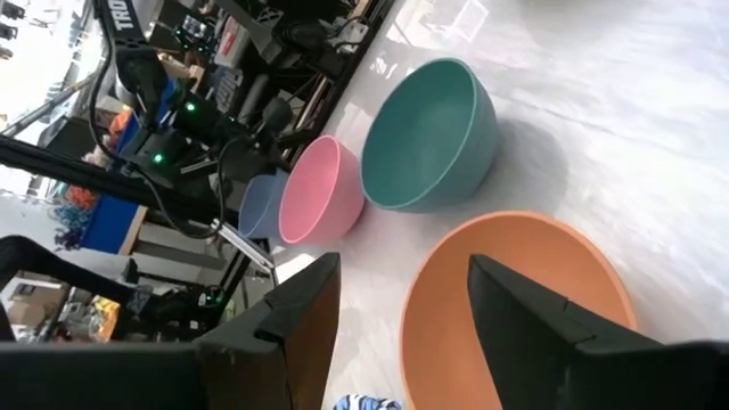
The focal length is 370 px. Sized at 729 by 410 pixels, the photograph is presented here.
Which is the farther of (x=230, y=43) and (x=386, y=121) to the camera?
(x=230, y=43)

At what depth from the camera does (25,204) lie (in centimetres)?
273.8

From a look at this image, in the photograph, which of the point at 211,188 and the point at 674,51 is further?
the point at 211,188

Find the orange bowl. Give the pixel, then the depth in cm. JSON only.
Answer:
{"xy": [449, 341], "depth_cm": 27.3}

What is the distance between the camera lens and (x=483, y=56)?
1.321 ft

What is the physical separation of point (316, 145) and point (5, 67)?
371.0 centimetres

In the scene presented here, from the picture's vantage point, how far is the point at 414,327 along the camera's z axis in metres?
0.270

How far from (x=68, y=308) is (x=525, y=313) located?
3.919 m

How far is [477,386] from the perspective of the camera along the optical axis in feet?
0.831

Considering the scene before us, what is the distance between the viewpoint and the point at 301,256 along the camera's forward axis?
618mm

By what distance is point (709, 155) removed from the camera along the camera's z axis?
8.63 inches

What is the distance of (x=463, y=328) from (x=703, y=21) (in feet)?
0.868

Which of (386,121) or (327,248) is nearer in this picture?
(386,121)

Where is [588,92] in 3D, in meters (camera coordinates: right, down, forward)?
(0.178, -0.091, 0.293)

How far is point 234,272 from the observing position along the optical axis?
2.683 ft

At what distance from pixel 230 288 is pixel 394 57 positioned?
60.1cm

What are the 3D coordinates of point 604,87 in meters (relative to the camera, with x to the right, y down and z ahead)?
(0.185, -0.093, 0.284)

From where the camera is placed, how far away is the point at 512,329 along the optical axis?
0.078 metres
